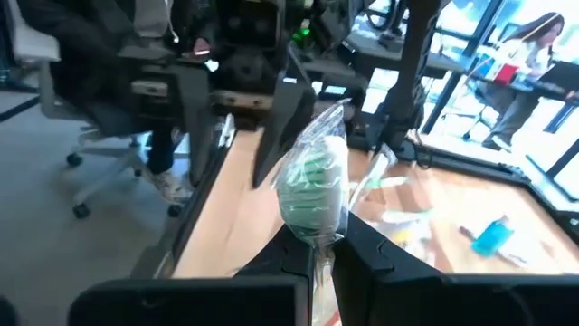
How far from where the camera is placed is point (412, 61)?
0.545 metres

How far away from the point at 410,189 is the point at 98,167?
163.9 cm

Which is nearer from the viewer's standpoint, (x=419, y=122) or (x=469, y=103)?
(x=419, y=122)

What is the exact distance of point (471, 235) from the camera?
0.529 m

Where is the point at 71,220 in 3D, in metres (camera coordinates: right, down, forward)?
(-1.016, 0.264, 1.306)

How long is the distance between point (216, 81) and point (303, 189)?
167 millimetres

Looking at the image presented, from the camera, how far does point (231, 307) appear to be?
0.114ft

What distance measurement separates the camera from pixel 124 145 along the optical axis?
160.1 centimetres

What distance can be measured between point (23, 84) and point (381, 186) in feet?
8.637

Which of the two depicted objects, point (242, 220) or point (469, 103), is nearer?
point (242, 220)

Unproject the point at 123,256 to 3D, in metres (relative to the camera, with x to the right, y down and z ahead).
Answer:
(-0.734, 0.403, 1.235)

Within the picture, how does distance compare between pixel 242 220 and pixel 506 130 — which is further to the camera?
pixel 506 130

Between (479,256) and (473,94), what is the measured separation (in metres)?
3.295

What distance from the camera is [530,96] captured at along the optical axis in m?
2.529

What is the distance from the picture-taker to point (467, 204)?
2.020ft

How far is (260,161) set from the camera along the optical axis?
18.1cm

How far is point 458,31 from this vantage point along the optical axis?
324.3cm

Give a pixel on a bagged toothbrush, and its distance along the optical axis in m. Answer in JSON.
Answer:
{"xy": [315, 185], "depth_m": 0.082}
